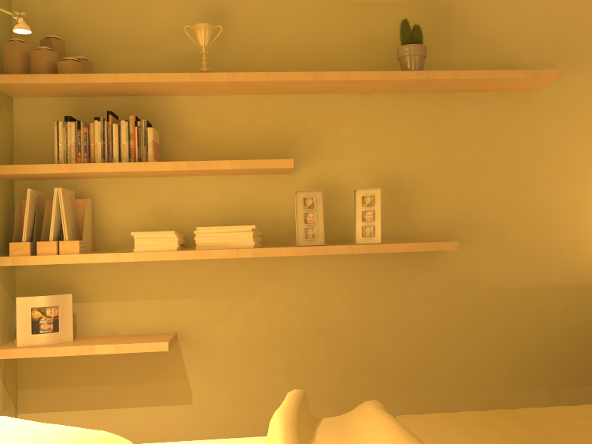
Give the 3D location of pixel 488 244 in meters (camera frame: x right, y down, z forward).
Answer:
(0.98, 0.12, 3.40)

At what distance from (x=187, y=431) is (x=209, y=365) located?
0.33m

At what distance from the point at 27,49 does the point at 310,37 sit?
4.35 feet

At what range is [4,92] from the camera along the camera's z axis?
3.18 m

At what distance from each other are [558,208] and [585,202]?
0.15 m

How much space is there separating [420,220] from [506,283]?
0.55m

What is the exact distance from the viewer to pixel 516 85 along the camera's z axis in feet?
10.8

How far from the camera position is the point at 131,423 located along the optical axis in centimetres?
329

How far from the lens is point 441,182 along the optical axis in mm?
3398

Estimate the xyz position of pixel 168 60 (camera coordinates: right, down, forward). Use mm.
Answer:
(-631, -799, 3340)

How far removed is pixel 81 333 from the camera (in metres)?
3.29

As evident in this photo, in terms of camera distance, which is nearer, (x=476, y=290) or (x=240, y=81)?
(x=240, y=81)

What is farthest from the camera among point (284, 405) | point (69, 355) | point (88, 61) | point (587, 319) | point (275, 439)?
point (587, 319)

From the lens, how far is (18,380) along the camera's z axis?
3.27 meters

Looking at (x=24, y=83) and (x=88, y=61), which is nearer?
(x=24, y=83)

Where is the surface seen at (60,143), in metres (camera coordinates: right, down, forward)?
(-1.06, -0.35, 3.08)

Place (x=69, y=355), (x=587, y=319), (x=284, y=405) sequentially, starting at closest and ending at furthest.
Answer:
(x=284, y=405), (x=69, y=355), (x=587, y=319)

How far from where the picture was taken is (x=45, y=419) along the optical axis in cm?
327

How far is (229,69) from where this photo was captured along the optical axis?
3356 millimetres

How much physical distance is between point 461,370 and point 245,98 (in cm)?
175

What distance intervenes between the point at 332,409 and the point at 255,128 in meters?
1.44

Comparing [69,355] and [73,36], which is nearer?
[69,355]

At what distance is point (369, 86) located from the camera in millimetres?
3235
